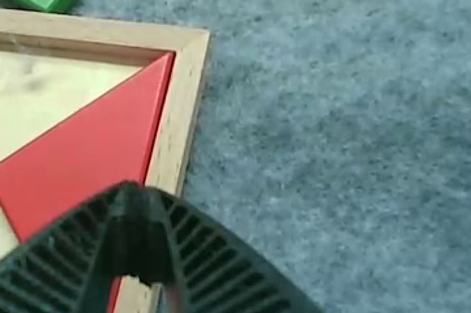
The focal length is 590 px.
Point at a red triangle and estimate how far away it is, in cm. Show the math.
Position in the image: (99, 149)
Opposite edges: (6, 214), (160, 114)
Span in pixels = sqrt((160 - 6)^2 + (214 - 114)^2) = 184 px
Physical span: about 5.3 cm
Depth = focal length * physical span / span in pixels = 590 * 5.3 / 184 = 17.0 cm
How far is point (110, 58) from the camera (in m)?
0.192
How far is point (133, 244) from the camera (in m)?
0.113
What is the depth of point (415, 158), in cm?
16.6
